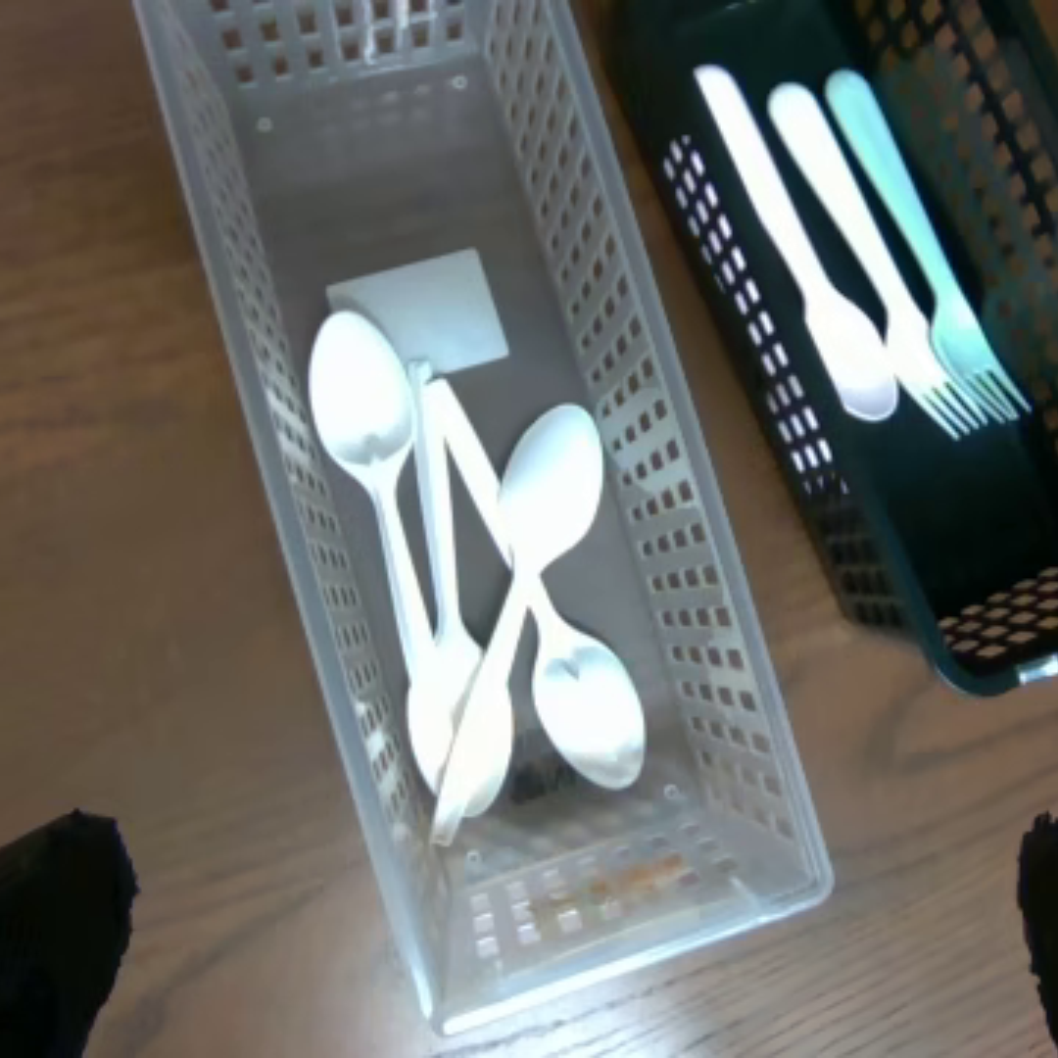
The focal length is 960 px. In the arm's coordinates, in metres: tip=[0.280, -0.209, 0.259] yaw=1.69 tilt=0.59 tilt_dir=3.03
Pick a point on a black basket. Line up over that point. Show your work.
Black basket: pixel (1033, 542)
Where the gripper would land: (454, 702)
Offset right in the image ~ 0.231 m
Offset up in the image ~ 0.064 m
Image right, in the arm's axes = (cos(yaw), sin(yaw)) = (cos(1.69), sin(1.69)) = (-0.119, 0.993)
Image up, in the arm's axes = (-sin(yaw), cos(yaw)) = (-0.993, -0.119)
Move = offset right * image right + offset up * image up = 0.231 * (-0.119, 0.993) + 0.064 * (-0.993, -0.119) = (-0.091, 0.222) m
Target = tip + move = (0.280, -0.209) + (-0.091, 0.222) = (0.189, 0.013) m
Length of the move = sqrt((-0.091)**2 + 0.222**2) = 0.240 m
Lined up before the move (within 0.02 m)? 0.240 >= 0.02, so no
